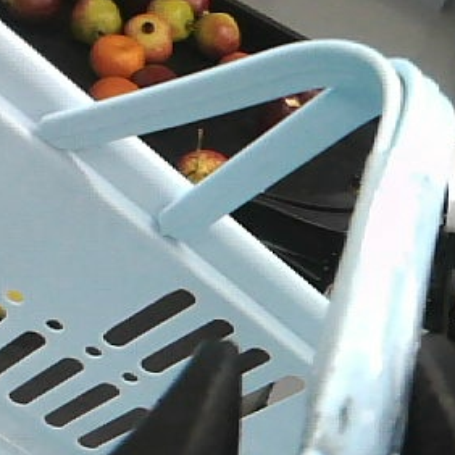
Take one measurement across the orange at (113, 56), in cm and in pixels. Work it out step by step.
Real size ≈ 7.1 cm
Edge pixels: (91, 56), (144, 56)
Size in pixels = 144 - 91 = 53 px
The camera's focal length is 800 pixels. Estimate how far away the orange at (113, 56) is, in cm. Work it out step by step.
Distance = focal length * real size / size in pixels = 800 * 7.1 / 53 = 107.2 cm
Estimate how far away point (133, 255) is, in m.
0.239
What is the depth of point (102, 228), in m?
0.235
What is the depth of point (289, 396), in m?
0.268
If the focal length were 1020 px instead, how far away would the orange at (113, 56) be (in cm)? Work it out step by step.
Distance = focal length * real size / size in pixels = 1020 * 7.1 / 53 = 136.6 cm
